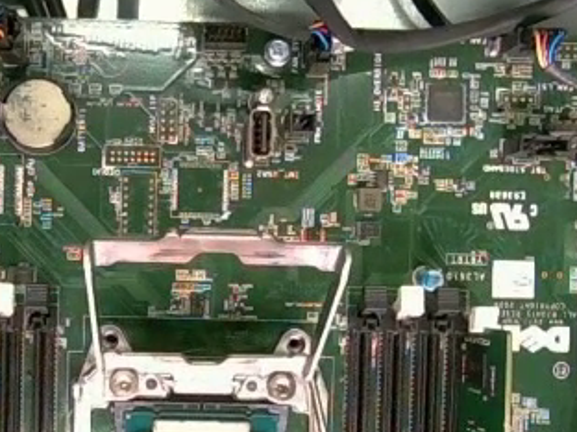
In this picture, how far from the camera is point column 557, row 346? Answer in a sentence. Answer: That's 0.235 m.
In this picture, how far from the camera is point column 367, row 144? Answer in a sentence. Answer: That's 0.230 m.
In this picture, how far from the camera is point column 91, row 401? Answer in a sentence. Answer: That's 0.208 m.
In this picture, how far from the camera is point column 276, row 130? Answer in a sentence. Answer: That's 0.226 m.
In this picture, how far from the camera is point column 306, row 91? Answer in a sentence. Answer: That's 0.229 m.
